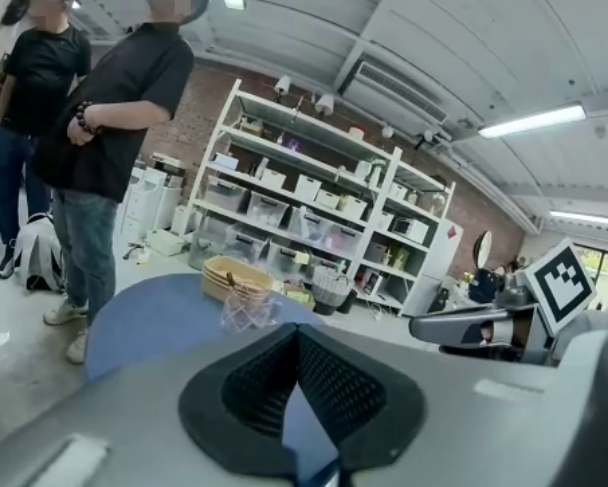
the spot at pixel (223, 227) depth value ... 2.54 meters
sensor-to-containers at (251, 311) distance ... 0.35 meters
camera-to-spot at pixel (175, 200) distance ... 2.21 meters
